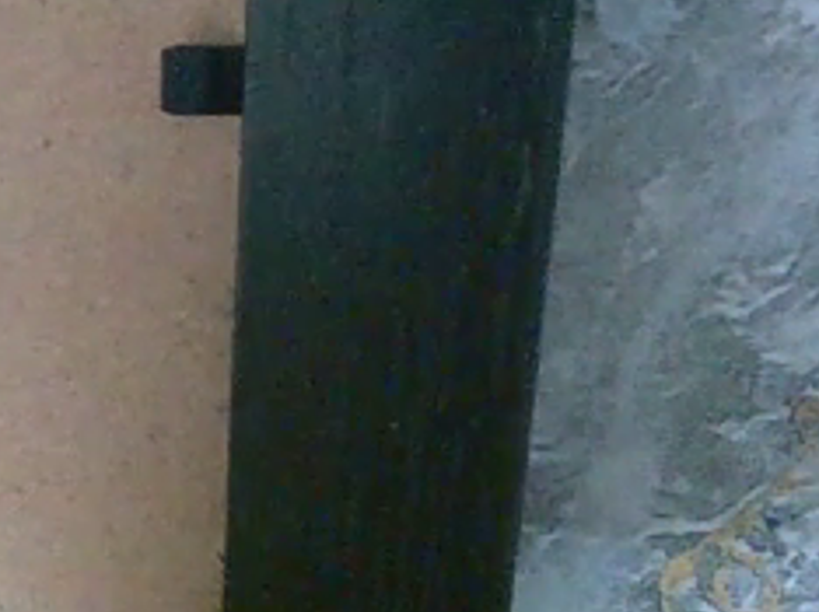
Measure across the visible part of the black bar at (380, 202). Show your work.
Real size: about 1.8 cm
Opposite edges: (244, 196), (552, 211)
Apparent size = sqrt((552 - 244)^2 + (211 - 196)^2) = 308 px
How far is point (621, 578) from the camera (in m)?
0.11
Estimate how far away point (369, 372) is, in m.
0.08
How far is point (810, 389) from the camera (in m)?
0.10
